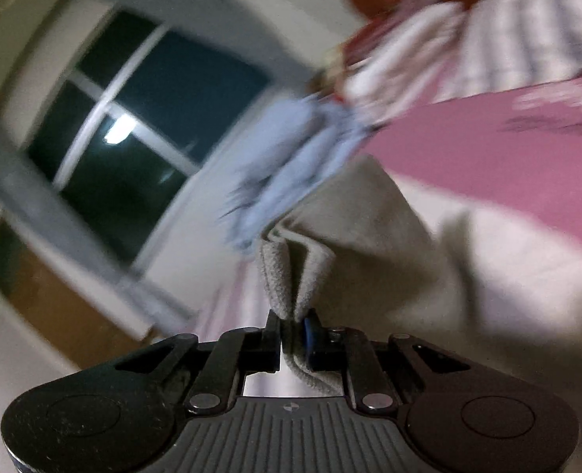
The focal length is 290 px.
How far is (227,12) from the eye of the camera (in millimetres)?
1340

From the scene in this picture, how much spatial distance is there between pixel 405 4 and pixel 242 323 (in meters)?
1.049

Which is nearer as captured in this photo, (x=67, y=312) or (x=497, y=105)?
(x=497, y=105)

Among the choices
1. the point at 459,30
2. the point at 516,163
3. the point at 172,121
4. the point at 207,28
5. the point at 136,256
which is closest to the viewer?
the point at 516,163

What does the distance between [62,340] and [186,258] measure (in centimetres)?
145.2

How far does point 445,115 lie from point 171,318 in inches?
71.86

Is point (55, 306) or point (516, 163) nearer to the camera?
point (516, 163)

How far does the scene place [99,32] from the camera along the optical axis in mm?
1377

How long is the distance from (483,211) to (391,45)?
2.099 ft

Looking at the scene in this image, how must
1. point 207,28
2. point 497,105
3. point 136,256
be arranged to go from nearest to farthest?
point 497,105
point 207,28
point 136,256

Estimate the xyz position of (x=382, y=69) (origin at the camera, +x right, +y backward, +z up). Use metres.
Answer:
(0.244, -0.671, 0.447)

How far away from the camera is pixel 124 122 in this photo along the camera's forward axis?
1.600m

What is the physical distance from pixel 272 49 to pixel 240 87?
318 millimetres

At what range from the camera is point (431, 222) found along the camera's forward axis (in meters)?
0.333

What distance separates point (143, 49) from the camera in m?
1.474

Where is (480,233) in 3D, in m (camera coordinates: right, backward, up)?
(0.186, -0.246, 0.005)

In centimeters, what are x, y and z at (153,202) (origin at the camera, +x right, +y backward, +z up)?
(-89.1, -175.2, 22.5)

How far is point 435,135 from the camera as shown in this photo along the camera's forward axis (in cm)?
46.3

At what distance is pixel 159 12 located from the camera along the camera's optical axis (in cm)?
129.0

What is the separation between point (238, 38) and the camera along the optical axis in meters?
1.392

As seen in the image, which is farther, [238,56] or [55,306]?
[55,306]

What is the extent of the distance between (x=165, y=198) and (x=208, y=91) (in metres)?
0.727

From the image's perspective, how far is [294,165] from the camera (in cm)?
82.2
